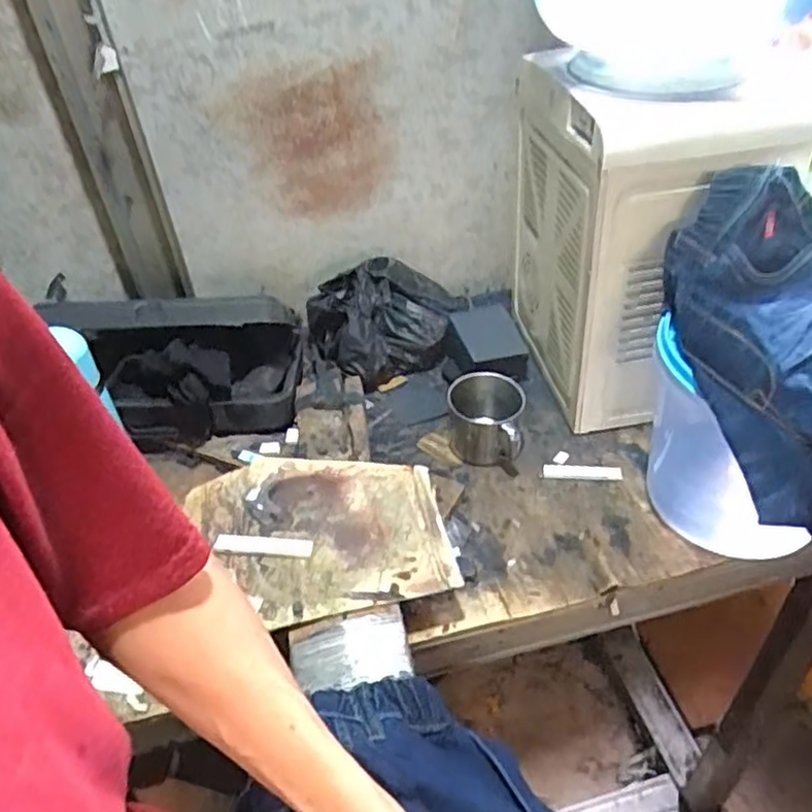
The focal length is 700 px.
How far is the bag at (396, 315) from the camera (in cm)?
91.2
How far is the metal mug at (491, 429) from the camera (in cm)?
77.9
